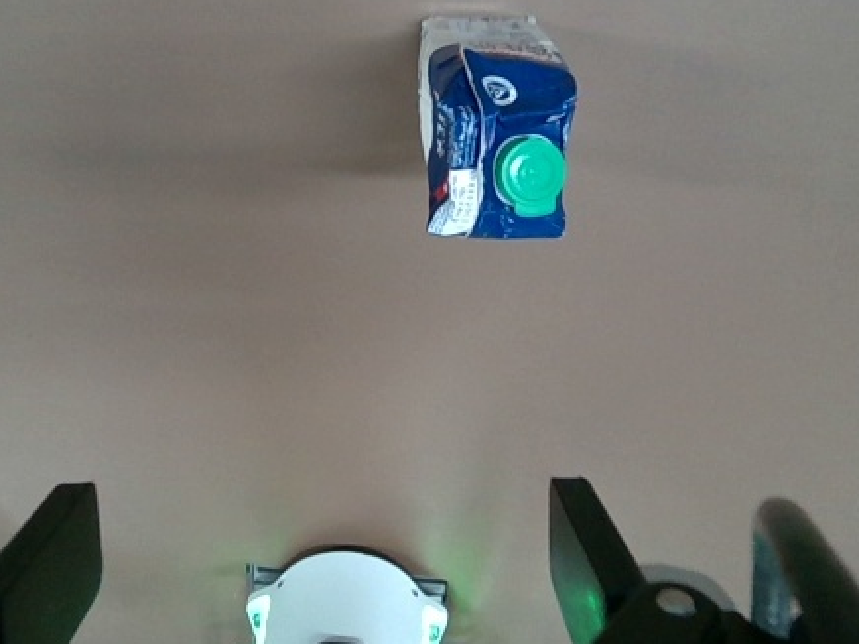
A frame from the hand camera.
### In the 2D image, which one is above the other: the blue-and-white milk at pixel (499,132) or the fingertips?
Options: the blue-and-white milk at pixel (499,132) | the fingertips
the blue-and-white milk at pixel (499,132)

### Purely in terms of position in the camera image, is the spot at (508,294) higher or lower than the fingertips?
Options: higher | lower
higher

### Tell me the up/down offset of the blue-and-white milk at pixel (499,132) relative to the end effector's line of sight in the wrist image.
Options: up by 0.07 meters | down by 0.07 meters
up by 0.07 meters

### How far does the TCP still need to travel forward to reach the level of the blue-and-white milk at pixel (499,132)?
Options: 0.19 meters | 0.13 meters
0.19 meters

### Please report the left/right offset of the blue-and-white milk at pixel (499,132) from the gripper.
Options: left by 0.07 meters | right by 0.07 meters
right by 0.07 meters

